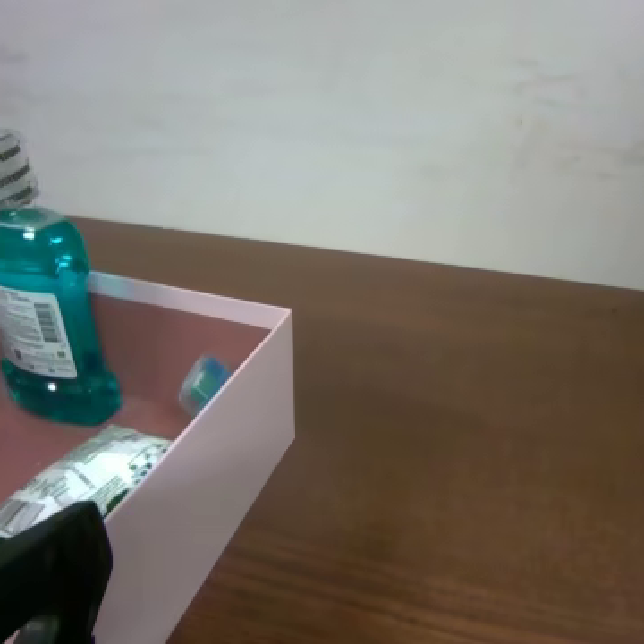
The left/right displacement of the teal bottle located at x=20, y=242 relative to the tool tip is 19.2 cm left.
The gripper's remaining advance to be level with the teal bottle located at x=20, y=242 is 21.6 cm.
